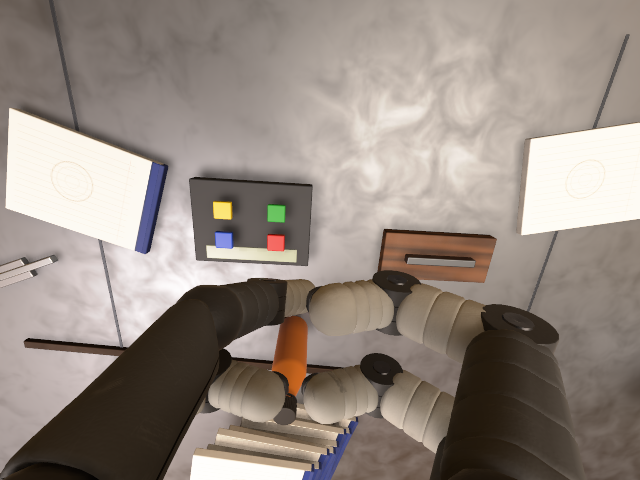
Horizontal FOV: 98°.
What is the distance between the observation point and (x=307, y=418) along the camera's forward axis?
0.58 metres

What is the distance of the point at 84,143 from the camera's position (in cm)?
39.7

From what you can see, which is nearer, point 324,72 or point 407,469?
point 324,72

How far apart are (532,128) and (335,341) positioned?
473 millimetres

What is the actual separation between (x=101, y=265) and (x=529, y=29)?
73.1 cm

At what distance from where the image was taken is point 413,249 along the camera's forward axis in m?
0.45

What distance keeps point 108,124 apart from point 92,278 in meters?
0.26

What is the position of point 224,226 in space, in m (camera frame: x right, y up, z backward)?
(-0.147, 0.021, -0.432)

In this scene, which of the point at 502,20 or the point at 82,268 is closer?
the point at 502,20

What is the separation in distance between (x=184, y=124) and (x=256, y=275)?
25.6cm

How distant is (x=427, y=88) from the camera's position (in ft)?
1.30

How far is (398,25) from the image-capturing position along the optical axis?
0.37m

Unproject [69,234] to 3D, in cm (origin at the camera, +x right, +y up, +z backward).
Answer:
(-40.6, 0.9, -45.6)

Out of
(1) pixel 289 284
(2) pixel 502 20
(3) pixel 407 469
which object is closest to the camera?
(1) pixel 289 284

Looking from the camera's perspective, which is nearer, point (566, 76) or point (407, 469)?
point (566, 76)

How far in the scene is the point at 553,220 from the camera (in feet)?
1.48

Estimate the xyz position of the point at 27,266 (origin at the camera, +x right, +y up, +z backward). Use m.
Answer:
(-0.476, -0.043, -0.458)

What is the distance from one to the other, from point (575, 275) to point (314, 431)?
56.4 centimetres

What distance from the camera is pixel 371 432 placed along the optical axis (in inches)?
24.37

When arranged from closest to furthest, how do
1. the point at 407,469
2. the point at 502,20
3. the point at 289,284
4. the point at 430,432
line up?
the point at 430,432
the point at 289,284
the point at 502,20
the point at 407,469

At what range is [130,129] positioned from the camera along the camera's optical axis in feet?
1.33

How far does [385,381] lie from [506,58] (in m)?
0.47

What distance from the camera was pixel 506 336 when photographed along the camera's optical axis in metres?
0.07
